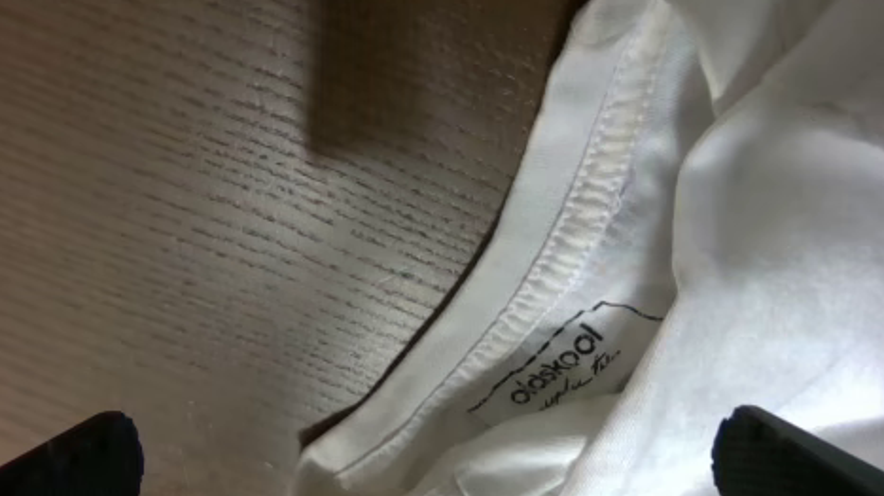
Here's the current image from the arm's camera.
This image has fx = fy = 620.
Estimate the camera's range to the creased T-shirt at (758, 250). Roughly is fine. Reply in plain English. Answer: 111 mm or so.
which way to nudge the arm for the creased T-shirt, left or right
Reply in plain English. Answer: From what I can see, right.
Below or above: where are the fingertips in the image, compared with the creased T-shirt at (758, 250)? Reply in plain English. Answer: The fingertips appear below the creased T-shirt at (758, 250) in the image.
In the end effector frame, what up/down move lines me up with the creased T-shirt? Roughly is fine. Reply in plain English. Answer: 19 mm up in the tool frame.
